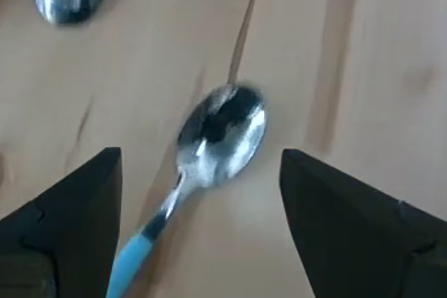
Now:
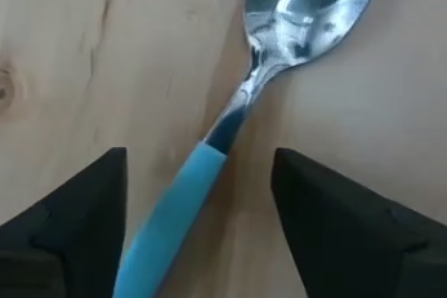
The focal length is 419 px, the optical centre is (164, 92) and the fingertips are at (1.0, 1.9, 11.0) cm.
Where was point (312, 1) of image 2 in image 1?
[220, 146]
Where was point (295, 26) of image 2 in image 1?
[208, 161]
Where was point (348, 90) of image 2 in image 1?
[238, 209]
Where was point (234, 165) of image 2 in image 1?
[158, 252]
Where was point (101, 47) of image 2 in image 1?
[75, 151]
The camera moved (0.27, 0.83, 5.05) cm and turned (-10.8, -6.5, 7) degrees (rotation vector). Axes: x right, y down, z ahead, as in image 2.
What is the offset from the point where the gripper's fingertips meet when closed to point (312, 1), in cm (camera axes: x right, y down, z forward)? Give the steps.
In image 1: (220, 146)
Lens distortion: small
Corrected for the turn = (220, 146) rotated by (10.8, 6.5, -7) degrees = (270, 57)
Parallax in y = 57 − 1 = 56 px
Pixels from centre = 57 − 92 = -35 px
Depth = (focal length × move down − pixels from centre × move ahead) / parallax = (419 × 0.83 − (-35) × 5.05) / 56 = (347.77 − (-176.75)) / 56 = 524.52 / 56 = 9.4 cm
Right of the camera = (x − centre x) × depth / focal length = (312 − 164) × 9.4 / 419 = 3.3 cm
Down from the camera = (y − centre y) × depth / focal length = (1 − 92) × 9.4 / 419 = -2.0 cm
From the fingertips = (right, down, depth) − fingertips = (3.3, -2.0, 9.4) − (1.0, 1.9, 11.0) = (2.3, -3.9, -1.6) cm
Is that point where the fingertips would close? no
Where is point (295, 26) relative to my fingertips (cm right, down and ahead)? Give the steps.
In image 1: (208, 161)
Lens distortion: small
Corrected for the turn = (208, 161) rotated by (10.8, 6.5, -7) degrees = (259, 73)
Parallax in y = 73 − 26 = 47 px
Pixels from centre = 73 − 92 = -19 px
Depth = (focal length × move down − pixels from centre × move ahead) / parallax = (419 × 0.83 − (-19) × 5.05) / 47 = (347.77 − (-95.95)) / 47 = 443.72 / 47 = 9.4 cm
Right of the camera = (x − centre x) × depth / focal length = (295 − 164) × 9.4 / 419 = 2.9 cm
Down from the camera = (y − centre y) × depth / focal length = (26 − 92) × 9.4 / 419 = -1.5 cm
From the fingertips = (right, down, depth) − fingertips = (2.9, -1.5, 9.4) − (1.0, 1.9, 11.0) = (1.9, -3.4, -1.6) cm
Is that point where the fingertips would close? no
